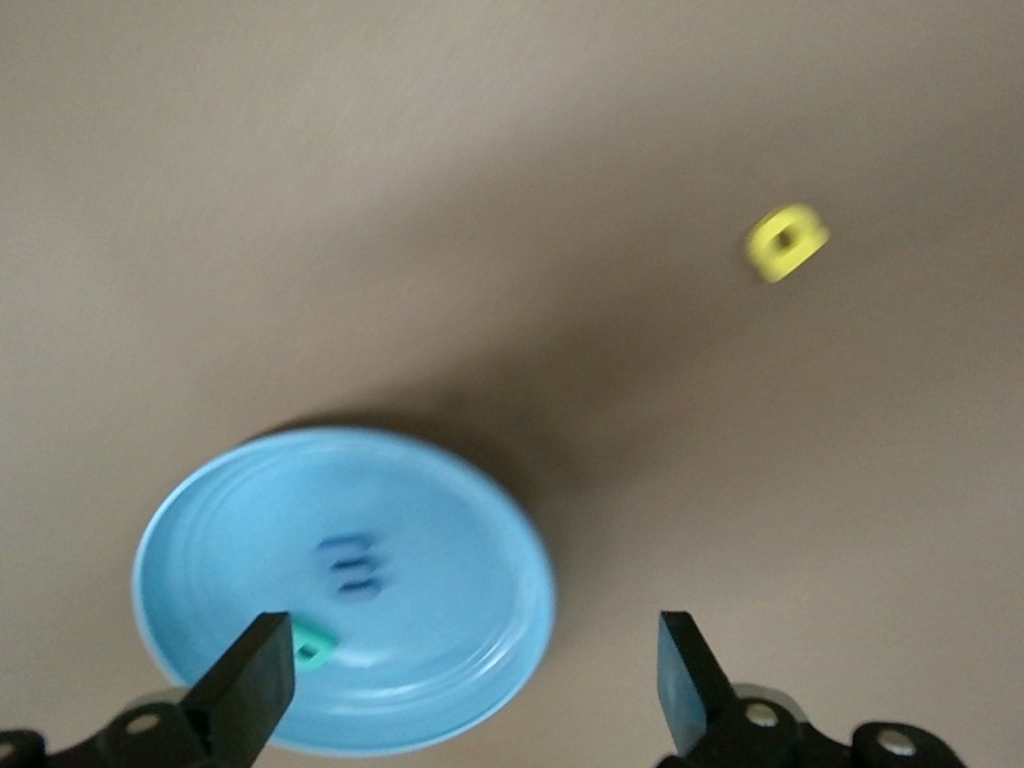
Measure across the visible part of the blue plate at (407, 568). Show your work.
Real size ≈ 19.1 cm
Edge pixels: (183, 483), (514, 692)
Size in pixels = √((514 - 183)² + (692 - 483)²) = 391 px
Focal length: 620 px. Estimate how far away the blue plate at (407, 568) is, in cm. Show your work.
Distance from the camera = focal length · real size / size in pixels = 620 · 19.1 / 391 = 30.3 cm
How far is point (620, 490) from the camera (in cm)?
30.5
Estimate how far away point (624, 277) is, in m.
0.27
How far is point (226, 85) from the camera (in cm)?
22.9
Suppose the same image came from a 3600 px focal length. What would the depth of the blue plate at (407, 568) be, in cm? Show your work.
Distance from the camera = focal length · real size / size in pixels = 3600 · 19.1 / 391 = 175.9 cm
